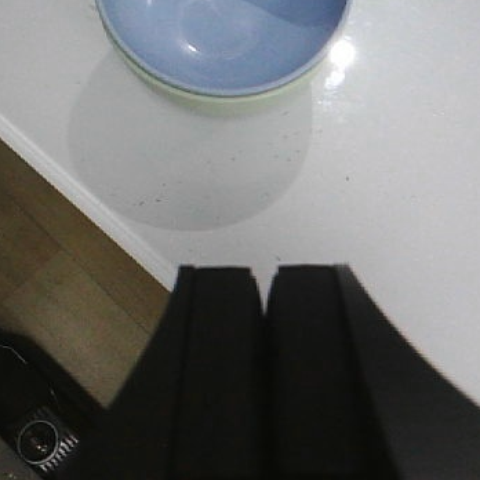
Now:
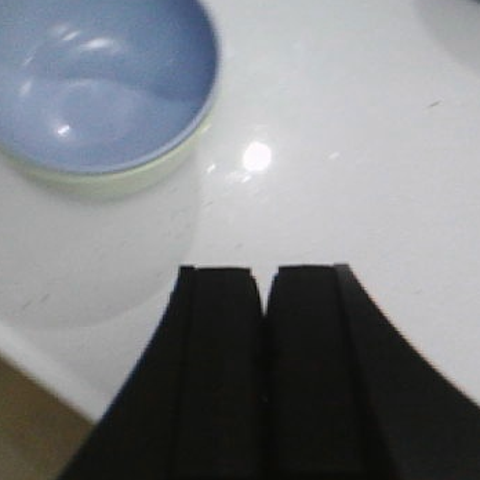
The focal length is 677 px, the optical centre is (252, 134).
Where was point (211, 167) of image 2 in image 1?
[325, 94]
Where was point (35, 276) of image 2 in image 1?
[147, 182]
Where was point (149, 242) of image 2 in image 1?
[256, 163]
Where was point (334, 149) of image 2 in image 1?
[452, 90]
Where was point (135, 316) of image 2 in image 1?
[237, 234]
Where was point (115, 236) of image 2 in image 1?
[224, 154]
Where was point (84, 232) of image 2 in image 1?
[195, 146]
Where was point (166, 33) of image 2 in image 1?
out of view
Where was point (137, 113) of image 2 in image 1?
[256, 33]
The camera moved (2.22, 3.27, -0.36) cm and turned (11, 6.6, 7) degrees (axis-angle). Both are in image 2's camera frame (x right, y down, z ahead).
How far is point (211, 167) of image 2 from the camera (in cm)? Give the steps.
Match in image 1: (325, 94)
Lens distortion: small
Corrected for the turn = (325, 94) rotated by (-11, -6.6, -7) degrees = (249, 220)
Shift in y = 220 - 167 = 53 px
Pixels from centre = 220 - 134 = 86 px
Depth = (focal length * move down - pixels from centre * move ahead) / shift = (677 * 3.27 - 86 * (-0.36)) / 53 = (2213.79 - (-30.96)) / 53 = 2244.75 / 53 = 42.4 cm
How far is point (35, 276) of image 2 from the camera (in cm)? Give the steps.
Match in image 1: (147, 182)
Lens distortion: small
Corrected for the turn = (147, 182) rotated by (-11, -6.6, -7) degrees = (75, 337)
Shift in y = 337 - 276 = 61 px
Pixels from centre = 337 - 134 = 203 px
Depth = (focal length * move down - pixels from centre * move ahead) / shift = (677 * 3.27 - 203 * (-0.36)) / 61 = (2213.79 - (-73.08)) / 61 = 2286.87 / 61 = 37.5 cm
